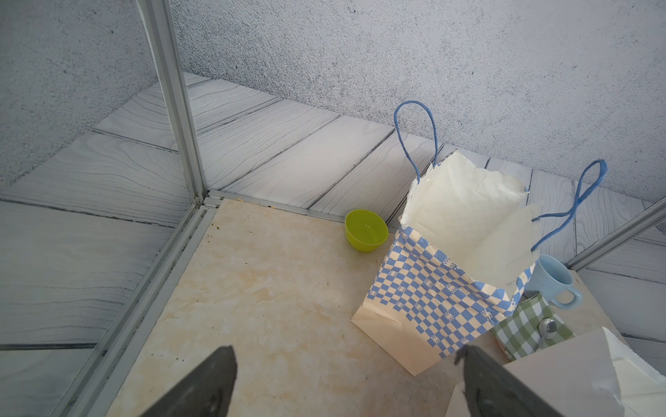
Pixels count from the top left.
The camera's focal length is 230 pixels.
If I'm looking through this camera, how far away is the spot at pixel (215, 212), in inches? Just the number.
21.1
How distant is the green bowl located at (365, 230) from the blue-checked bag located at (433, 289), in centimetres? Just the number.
30.3
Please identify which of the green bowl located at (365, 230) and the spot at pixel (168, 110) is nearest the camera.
spot at pixel (168, 110)
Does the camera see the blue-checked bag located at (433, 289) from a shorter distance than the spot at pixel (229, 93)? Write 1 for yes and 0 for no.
1
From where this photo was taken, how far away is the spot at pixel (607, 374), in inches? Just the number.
8.5
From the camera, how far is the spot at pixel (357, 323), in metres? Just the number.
0.444
